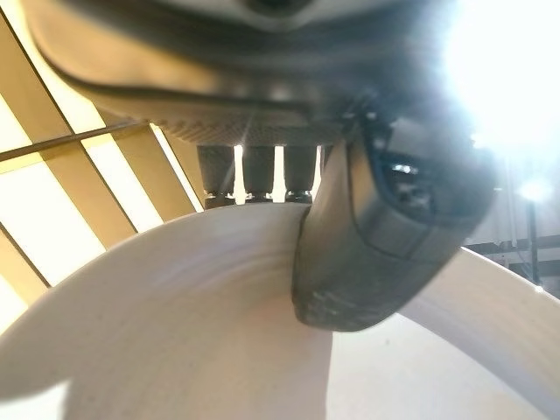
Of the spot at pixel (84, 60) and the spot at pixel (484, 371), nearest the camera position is the spot at pixel (84, 60).
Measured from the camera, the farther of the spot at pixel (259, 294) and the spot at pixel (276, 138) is the spot at pixel (259, 294).
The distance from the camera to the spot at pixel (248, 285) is 97 millimetres.
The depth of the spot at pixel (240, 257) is 94 millimetres.
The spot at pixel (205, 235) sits 90 millimetres from the camera.
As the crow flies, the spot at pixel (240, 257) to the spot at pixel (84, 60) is 65 millimetres.
